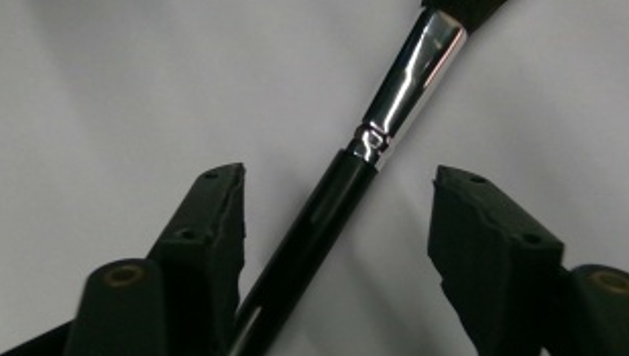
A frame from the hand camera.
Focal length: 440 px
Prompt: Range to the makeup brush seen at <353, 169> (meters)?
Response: approx. 0.113 m

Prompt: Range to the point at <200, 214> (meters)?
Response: approx. 0.073 m

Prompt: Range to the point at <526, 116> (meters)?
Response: approx. 0.123 m

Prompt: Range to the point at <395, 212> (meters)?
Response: approx. 0.120 m

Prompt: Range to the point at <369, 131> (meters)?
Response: approx. 0.115 m

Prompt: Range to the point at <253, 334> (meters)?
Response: approx. 0.093 m

